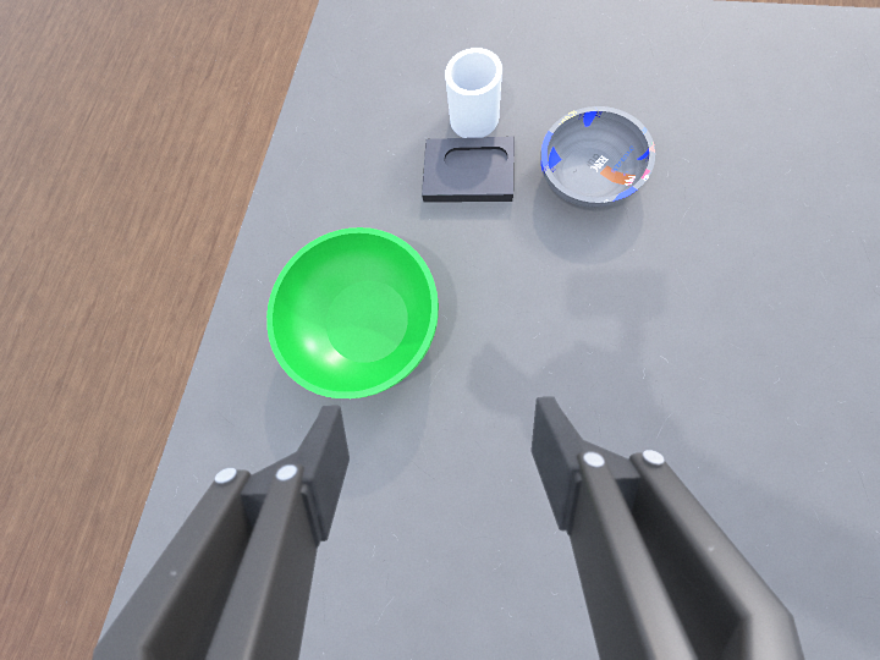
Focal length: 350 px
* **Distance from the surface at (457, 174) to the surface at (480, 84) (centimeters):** 9.1
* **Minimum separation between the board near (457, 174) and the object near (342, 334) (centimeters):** 6.1
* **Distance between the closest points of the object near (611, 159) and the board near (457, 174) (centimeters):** 2.4
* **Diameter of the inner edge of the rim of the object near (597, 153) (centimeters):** 8.3
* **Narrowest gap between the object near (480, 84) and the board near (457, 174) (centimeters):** 0.8
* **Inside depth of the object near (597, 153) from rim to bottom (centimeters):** 2.3
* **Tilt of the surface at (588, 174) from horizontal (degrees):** 0
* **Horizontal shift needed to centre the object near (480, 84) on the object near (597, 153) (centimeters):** 12.4
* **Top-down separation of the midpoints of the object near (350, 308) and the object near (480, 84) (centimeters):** 22.7
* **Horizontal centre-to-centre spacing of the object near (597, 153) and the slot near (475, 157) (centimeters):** 10.3
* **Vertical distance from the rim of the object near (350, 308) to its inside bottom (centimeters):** 4.1
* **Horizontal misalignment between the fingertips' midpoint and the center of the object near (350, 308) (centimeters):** 11.8
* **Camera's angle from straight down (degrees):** 13
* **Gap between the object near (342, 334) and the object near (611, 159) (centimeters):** 12.9
